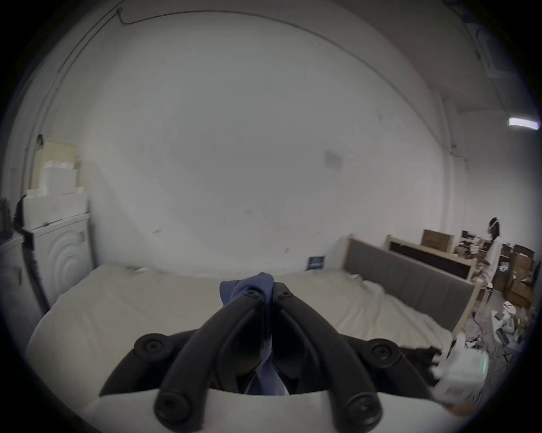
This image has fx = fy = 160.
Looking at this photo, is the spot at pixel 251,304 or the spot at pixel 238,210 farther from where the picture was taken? The spot at pixel 238,210.
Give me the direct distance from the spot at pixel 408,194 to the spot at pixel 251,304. 2659 mm.
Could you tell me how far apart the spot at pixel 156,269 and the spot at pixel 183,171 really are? 730 mm.
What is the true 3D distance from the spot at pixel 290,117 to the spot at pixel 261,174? 534 mm.
